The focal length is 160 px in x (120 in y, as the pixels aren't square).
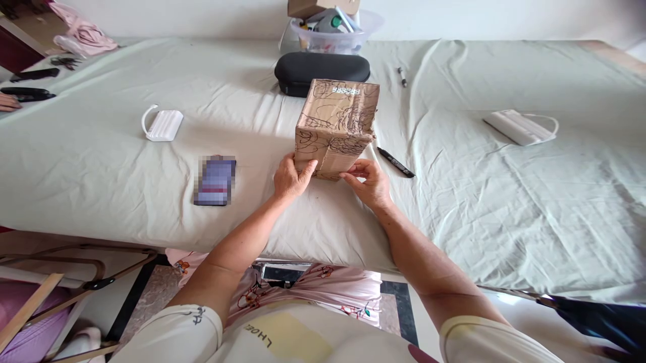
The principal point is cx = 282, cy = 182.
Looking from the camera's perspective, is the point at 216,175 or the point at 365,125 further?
the point at 216,175

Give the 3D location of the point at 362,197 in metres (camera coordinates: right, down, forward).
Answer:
(0.159, 0.039, 0.318)

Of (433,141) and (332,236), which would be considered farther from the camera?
(433,141)

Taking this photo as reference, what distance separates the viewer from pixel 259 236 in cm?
30.3

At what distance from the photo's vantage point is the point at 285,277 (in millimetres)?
737

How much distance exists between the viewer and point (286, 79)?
49.3cm

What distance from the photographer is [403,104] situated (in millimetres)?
513

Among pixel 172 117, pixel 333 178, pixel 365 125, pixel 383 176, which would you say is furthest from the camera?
pixel 172 117

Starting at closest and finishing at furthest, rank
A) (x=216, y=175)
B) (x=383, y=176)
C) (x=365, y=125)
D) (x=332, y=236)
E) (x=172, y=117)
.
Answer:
(x=365, y=125)
(x=383, y=176)
(x=332, y=236)
(x=216, y=175)
(x=172, y=117)

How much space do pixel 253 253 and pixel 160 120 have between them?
0.560m

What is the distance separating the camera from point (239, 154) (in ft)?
1.452

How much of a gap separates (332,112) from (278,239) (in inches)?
12.83

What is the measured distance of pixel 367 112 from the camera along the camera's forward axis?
0.769 feet

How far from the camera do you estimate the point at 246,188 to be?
397 millimetres

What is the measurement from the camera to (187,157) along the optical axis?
0.444 meters

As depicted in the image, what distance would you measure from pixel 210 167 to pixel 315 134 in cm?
32.6

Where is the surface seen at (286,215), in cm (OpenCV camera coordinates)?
(0.8, 9.9, 36.2)

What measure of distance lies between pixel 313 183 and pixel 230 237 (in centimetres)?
24.0

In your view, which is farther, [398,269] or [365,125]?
[398,269]

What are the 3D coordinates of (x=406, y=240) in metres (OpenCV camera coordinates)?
(0.220, 0.137, 0.282)

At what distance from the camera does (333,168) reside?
1.068ft

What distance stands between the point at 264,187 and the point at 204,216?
0.163 metres

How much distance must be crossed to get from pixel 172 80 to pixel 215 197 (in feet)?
2.240
